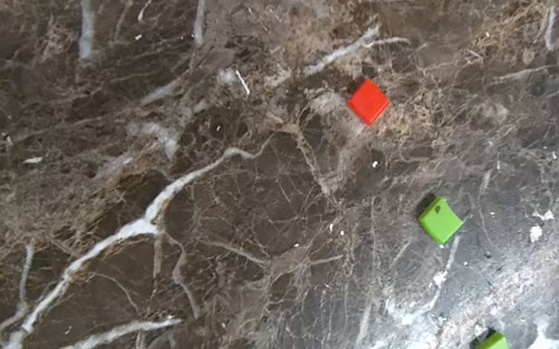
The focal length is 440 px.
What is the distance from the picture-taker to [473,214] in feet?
0.785

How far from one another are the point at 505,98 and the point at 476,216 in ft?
0.216

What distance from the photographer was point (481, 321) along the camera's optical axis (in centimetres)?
23.8

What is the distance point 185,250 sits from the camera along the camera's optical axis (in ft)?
0.743

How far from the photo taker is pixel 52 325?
0.221 metres

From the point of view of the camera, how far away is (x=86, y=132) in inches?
8.84

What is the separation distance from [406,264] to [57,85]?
0.194 m

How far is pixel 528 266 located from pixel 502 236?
0.94 inches

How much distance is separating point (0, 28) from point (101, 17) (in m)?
0.044

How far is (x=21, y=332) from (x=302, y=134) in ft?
0.523

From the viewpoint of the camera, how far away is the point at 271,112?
9.13 inches

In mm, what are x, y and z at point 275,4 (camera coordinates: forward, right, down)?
(233, 0, -82)

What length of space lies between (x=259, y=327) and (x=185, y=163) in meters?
0.087

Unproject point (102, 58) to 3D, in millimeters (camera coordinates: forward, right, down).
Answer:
(226, -83, -52)

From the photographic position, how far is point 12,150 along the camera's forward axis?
0.222 metres

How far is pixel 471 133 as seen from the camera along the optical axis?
240 mm

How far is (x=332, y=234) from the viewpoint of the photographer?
0.233 meters

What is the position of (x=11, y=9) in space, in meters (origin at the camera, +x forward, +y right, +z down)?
(0.223, -0.122, -0.071)
